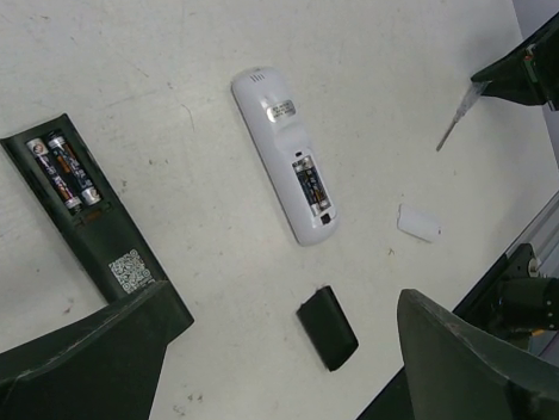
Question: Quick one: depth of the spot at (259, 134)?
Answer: About 36.0 cm.

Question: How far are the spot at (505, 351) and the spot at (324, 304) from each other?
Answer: About 30.2 cm.

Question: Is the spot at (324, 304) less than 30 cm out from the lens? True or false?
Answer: False.

